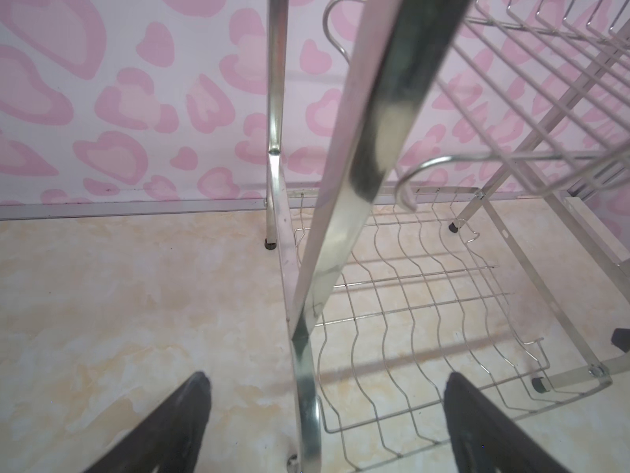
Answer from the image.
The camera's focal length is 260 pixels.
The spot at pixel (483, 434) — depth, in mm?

~69 mm

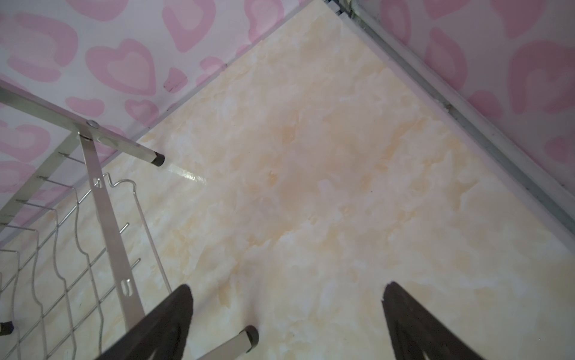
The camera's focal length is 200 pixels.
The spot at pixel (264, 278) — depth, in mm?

~183 mm

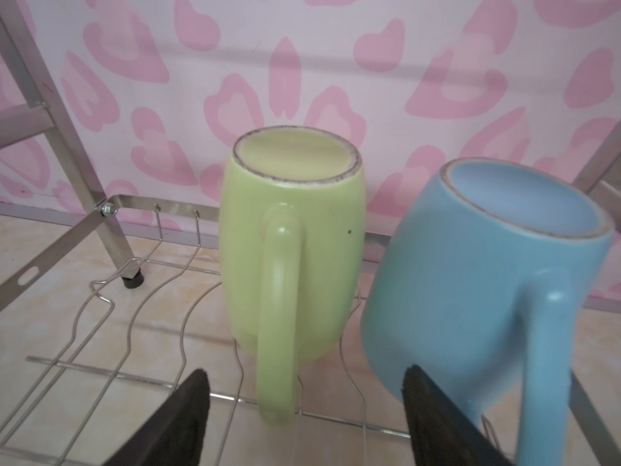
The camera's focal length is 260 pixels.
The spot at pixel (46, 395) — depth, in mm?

~172 mm

